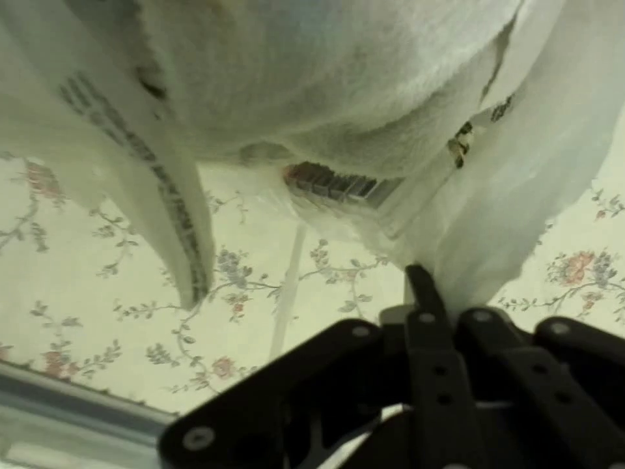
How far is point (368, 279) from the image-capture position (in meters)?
0.417

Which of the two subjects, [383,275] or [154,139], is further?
[383,275]

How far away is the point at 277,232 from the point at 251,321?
3.75 inches

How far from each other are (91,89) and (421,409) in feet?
0.342

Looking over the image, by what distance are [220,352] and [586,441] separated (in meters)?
0.404

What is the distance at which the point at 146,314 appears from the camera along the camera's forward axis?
16.49 inches

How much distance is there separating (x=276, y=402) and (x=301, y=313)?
0.341 meters

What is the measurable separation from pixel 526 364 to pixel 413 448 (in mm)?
35

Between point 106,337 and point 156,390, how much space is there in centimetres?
7.6

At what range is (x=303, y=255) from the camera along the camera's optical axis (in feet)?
1.317

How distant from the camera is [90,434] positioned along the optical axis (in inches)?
18.89

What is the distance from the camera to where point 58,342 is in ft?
1.400

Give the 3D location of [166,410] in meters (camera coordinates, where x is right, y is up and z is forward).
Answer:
(-0.143, -0.174, 0.480)

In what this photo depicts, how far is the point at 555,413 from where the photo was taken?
0.081 m

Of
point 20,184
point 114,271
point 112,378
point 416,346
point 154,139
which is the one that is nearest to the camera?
point 416,346

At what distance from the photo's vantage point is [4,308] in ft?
1.323

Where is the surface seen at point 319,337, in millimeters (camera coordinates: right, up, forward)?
(2, -25, 118)

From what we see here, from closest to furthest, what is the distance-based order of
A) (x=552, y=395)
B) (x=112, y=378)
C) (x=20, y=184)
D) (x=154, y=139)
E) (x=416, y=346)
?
(x=552, y=395)
(x=416, y=346)
(x=154, y=139)
(x=20, y=184)
(x=112, y=378)

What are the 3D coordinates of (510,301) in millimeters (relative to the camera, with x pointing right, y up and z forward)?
(175, -60, 411)

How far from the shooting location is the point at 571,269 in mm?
392

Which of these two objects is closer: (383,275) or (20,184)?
(20,184)

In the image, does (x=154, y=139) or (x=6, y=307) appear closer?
(x=154, y=139)

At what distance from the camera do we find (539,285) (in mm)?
400
